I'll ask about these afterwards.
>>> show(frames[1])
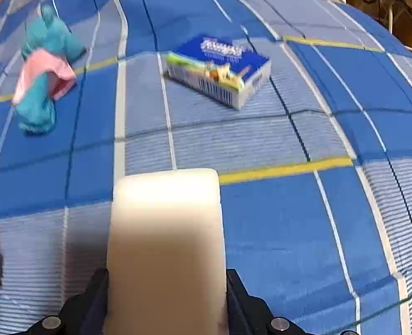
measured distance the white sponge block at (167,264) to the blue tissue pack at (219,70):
145 mm
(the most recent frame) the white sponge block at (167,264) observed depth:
106 mm
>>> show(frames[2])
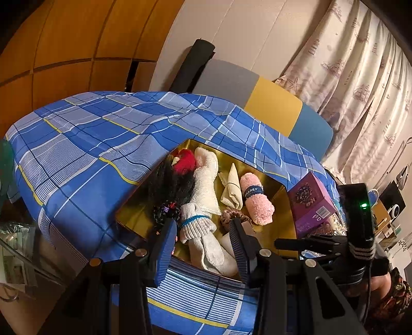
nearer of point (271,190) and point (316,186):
Point (316,186)
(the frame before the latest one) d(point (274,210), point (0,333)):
209 mm
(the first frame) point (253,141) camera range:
182 mm
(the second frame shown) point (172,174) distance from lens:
273 mm
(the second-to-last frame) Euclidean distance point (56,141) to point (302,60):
249 mm
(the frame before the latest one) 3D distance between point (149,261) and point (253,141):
114 mm
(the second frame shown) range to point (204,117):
646 mm
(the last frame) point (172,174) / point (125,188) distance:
89 mm
